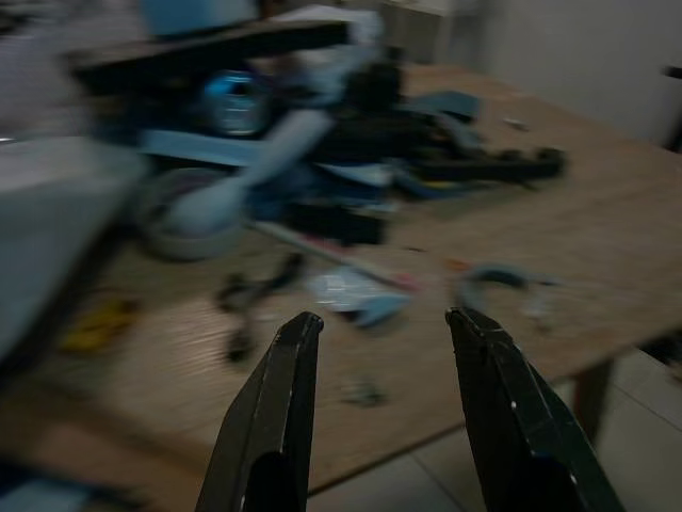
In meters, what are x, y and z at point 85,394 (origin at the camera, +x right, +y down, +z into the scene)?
(-0.139, 0.073, 0.230)

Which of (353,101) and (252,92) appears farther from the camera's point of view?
(353,101)

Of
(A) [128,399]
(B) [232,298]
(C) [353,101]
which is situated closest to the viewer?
(A) [128,399]

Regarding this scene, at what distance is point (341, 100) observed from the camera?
1.624ft

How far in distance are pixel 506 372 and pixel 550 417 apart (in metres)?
0.01

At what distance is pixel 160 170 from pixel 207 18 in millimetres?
135

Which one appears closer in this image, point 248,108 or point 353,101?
point 248,108

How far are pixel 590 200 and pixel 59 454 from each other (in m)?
0.48

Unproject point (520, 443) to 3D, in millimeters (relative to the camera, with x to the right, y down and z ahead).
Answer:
(28, 30, 70)

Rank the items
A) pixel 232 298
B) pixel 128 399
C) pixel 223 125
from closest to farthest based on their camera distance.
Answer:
1. pixel 128 399
2. pixel 232 298
3. pixel 223 125

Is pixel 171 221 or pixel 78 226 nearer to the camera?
pixel 78 226

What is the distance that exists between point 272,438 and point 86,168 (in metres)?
0.28

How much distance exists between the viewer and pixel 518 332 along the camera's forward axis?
0.30 m

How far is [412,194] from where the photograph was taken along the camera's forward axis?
431mm

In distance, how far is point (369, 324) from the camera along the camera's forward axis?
0.29 m

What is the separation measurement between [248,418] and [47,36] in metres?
0.45

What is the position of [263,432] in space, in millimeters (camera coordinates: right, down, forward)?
(-13, 28, 69)

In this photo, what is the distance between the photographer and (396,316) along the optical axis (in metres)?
0.30

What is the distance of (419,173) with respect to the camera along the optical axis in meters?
0.41

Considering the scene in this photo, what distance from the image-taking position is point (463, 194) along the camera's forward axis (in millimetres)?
436

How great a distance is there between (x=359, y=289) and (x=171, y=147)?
0.646ft

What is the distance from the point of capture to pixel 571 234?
39.3 cm

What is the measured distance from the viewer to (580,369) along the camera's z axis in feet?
0.91
